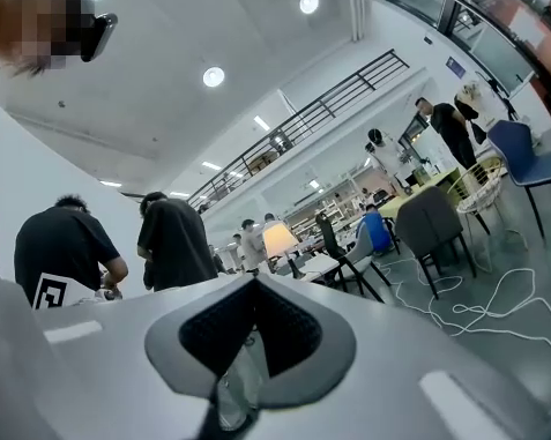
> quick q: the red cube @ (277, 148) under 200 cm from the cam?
Not in the image.
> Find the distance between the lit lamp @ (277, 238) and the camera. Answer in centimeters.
110 cm.
